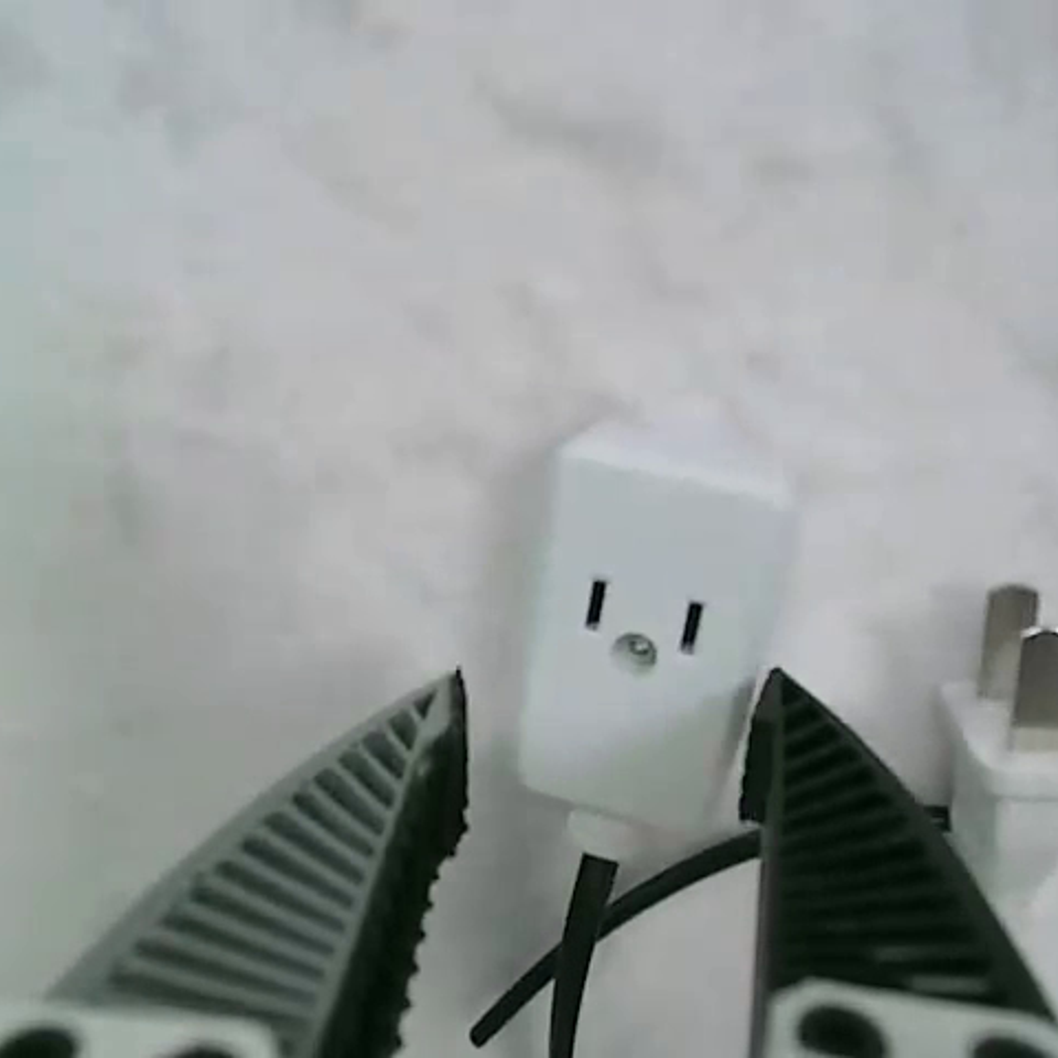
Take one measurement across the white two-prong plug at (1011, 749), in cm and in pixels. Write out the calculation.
Physical span ≈ 4.5 cm
Edges: (1004, 587), (1019, 911)
Apparent span = √((1019 - 1004)² + (911 - 587)²) = 324 px
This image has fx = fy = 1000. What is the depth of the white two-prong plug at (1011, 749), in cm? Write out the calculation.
Distance from the camera = focal length × physical span / apparent span = 1000 × 4.5 / 324 = 13.9 cm
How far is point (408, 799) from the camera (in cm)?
10.8
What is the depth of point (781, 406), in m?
0.130
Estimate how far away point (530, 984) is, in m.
0.162
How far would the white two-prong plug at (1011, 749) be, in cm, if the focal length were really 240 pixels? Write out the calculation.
Distance from the camera = focal length × physical span / apparent span = 240 × 4.5 / 324 = 3.3 cm
